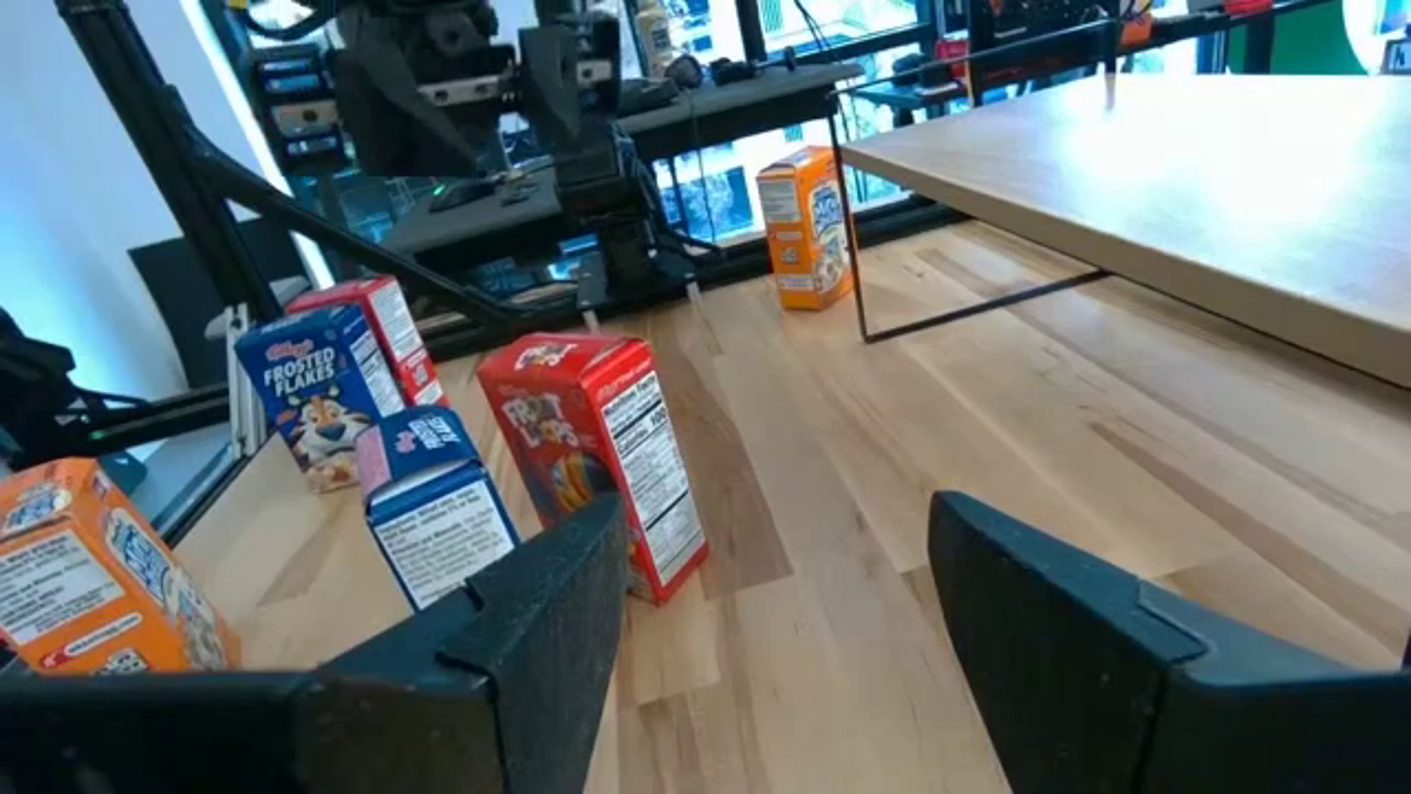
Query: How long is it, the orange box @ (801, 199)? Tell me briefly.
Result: Around 5 in, longest side.
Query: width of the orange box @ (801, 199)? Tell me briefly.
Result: Maybe 3 in.
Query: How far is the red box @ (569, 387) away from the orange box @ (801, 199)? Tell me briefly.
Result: Straight line: 14 in.
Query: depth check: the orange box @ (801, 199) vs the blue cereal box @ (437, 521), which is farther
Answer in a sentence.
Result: The orange box is the more distant one.
